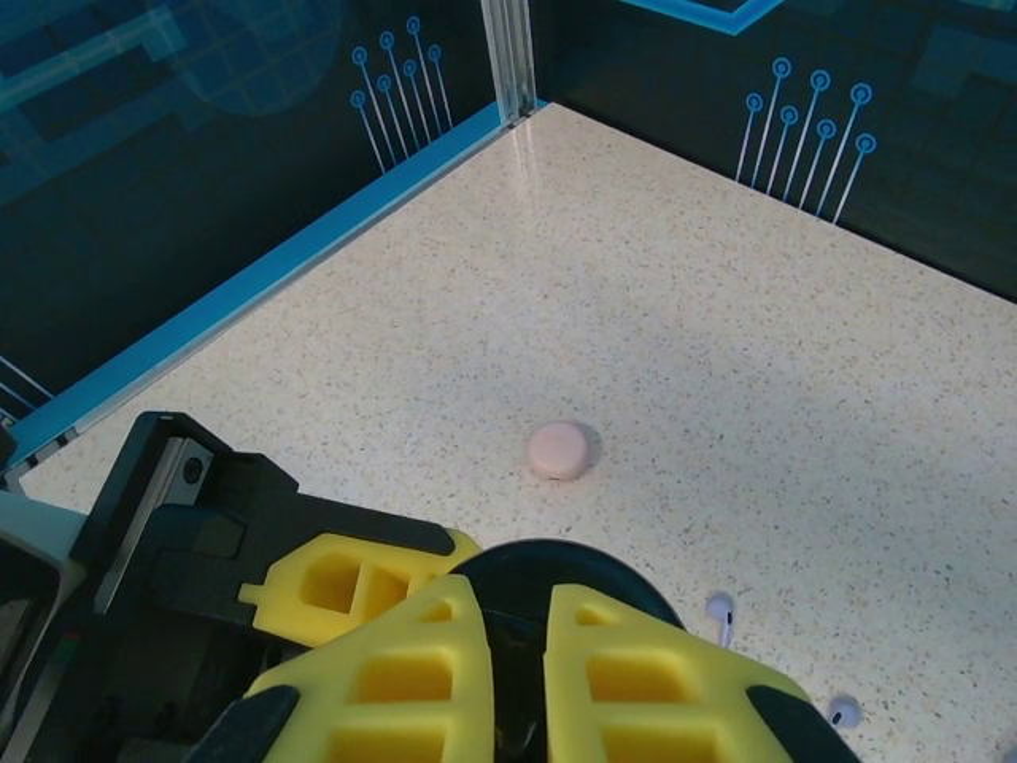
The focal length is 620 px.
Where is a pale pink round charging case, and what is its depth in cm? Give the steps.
Pixel: (556, 450)
Endpoints: (526, 450), (588, 450)
Size in the image = 588 − 526 = 62 px
Real size ≈ 4.8 cm
Depth = focal length × real size ÷ size in the image = 620 × 4.8 ÷ 62 = 48.0 cm
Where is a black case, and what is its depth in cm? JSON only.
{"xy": [188, 525], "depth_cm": 12.5}
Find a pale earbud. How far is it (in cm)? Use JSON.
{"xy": [719, 611], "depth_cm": 40.8}
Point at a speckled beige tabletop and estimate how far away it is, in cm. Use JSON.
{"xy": [827, 366], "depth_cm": 51.4}
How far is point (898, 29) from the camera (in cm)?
46.8
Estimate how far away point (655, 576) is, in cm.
43.4
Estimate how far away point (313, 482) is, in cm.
51.1
